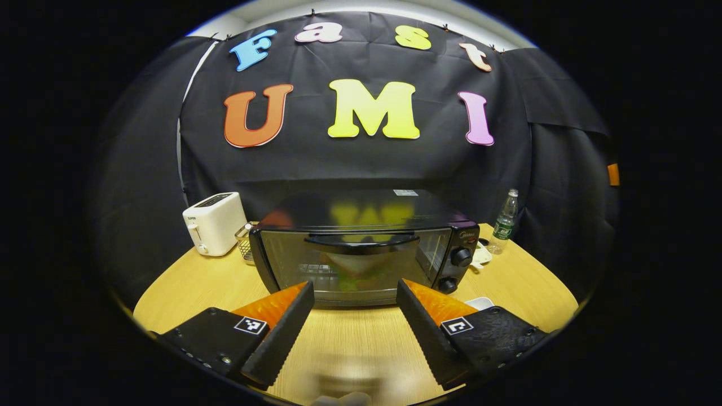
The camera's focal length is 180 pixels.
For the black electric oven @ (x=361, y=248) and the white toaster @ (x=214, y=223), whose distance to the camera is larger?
The white toaster.

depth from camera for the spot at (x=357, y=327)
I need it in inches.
9.8 in.

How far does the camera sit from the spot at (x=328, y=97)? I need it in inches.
21.8 in.

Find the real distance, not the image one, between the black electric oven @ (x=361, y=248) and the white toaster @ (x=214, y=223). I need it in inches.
16.7 in.

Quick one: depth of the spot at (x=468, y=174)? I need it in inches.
25.7 in.

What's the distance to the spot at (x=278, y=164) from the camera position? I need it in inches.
23.3 in.

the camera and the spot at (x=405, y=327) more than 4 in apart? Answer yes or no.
Yes.

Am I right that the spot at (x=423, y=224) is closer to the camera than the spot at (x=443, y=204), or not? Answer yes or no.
Yes.

